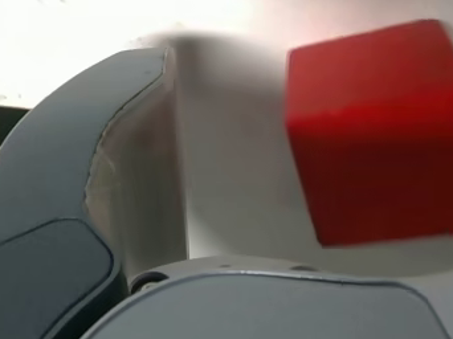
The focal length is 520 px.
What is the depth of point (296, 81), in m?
0.129
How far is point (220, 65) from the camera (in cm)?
15.6
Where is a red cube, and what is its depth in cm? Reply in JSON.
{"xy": [383, 123], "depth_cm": 11.0}
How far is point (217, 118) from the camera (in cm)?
16.6
